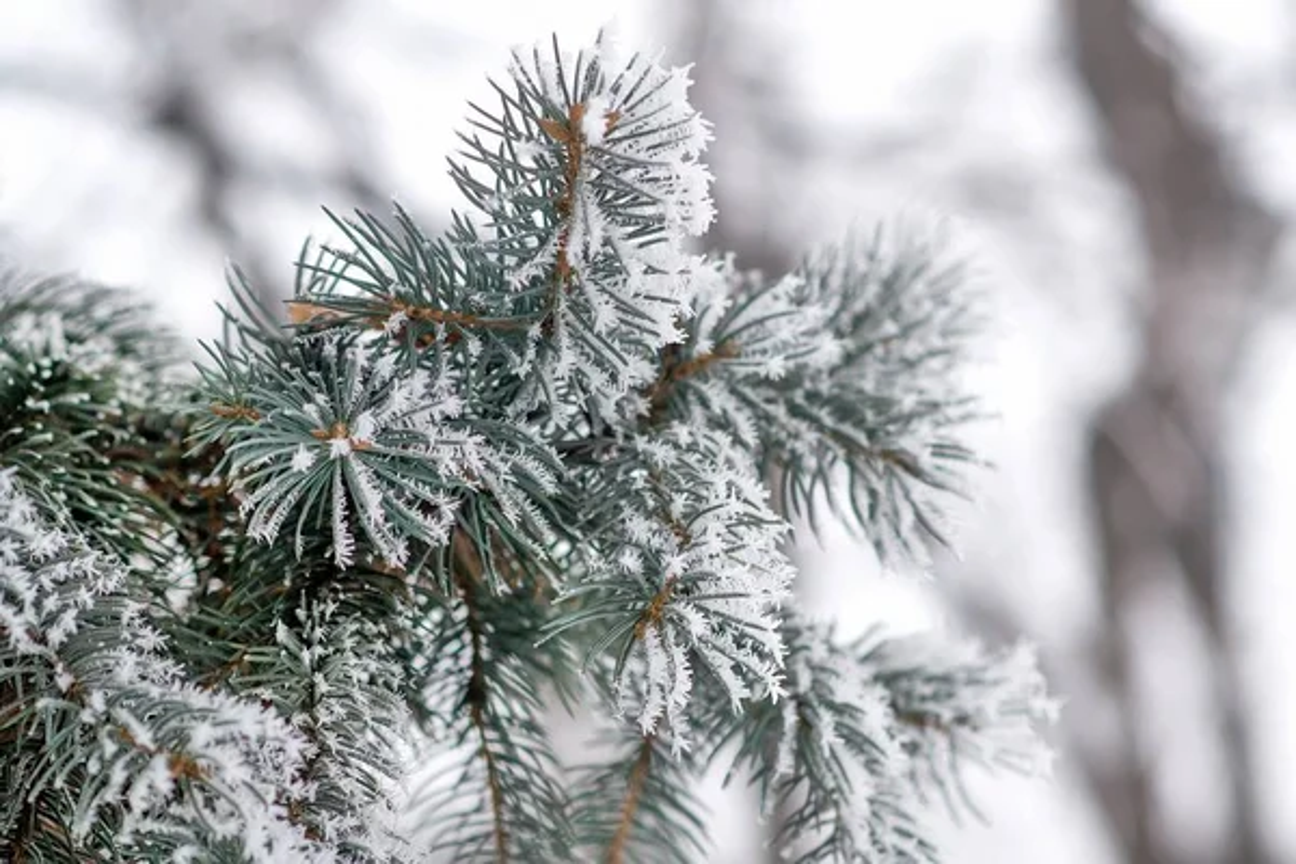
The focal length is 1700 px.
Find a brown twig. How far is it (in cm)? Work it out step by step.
Pixel: (683, 372)
Edges: (649, 400), (733, 340)
Size in the image = √((733 - 649)² + (400 - 340)²) = 103 px
Actual size ≈ 3.0 cm
Distance = focal length · actual size / size in the image = 1700 · 3.0 / 103 = 49.5 cm
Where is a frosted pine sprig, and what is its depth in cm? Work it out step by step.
Pixel: (590, 210)
Edges: (577, 55), (608, 409)
Size in the image = √((608 - 577)² + (409 - 55)²) = 355 px
Actual size ≈ 8.9 cm
Distance = focal length · actual size / size in the image = 1700 · 8.9 / 355 = 42.6 cm
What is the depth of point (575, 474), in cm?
47.2
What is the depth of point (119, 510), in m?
0.485
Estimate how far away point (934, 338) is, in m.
0.548
